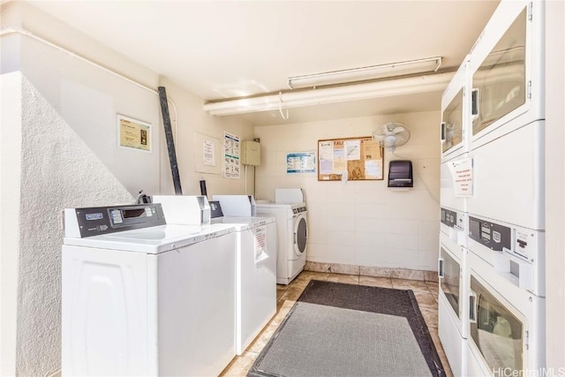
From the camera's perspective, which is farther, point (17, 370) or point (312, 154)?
point (312, 154)

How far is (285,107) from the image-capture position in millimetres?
2762

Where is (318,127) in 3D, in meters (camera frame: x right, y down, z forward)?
(0.53, -0.91, 3.79)

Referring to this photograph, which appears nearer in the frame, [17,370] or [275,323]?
[17,370]

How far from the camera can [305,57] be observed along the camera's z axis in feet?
6.73

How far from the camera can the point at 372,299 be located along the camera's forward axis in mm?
2756

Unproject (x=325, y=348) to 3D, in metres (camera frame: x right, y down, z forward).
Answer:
(0.32, 1.20, 1.91)

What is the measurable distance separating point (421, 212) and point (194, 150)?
295 centimetres

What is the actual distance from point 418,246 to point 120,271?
3.39 m

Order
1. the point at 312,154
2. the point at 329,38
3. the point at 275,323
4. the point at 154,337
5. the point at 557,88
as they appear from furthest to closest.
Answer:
the point at 312,154 → the point at 275,323 → the point at 329,38 → the point at 154,337 → the point at 557,88

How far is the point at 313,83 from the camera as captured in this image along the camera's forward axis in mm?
2494

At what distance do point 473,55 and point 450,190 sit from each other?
2.49ft

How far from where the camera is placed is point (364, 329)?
2.15 metres

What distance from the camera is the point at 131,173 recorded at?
2016mm

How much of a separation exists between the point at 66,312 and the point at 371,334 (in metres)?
2.07

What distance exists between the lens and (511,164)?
89 centimetres

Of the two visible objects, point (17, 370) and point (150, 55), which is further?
point (150, 55)

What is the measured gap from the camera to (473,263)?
1233mm

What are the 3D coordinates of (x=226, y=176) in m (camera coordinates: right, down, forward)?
(-0.74, -0.16, 3.34)

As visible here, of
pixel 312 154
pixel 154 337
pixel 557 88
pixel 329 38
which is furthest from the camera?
pixel 312 154

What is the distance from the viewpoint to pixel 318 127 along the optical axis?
379 cm

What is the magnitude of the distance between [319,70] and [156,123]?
154 cm

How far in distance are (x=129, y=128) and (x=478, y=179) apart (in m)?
2.32
